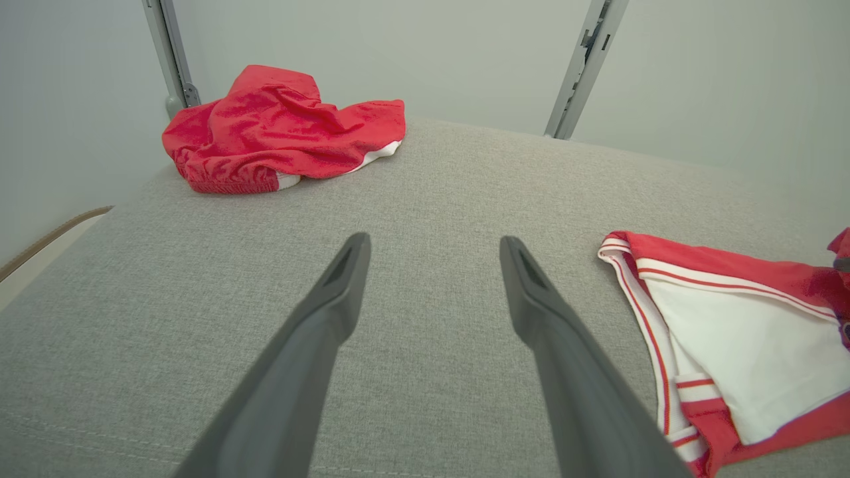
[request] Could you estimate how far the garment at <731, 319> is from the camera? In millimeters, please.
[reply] It's about 234 mm away.
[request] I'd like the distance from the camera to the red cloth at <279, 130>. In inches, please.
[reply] I'd estimate 13.4 in.
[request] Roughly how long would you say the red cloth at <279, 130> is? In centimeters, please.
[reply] I make the red cloth at <279, 130> about 27.2 cm.
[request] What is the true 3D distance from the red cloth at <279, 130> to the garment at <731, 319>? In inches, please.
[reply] About 17.1 in.
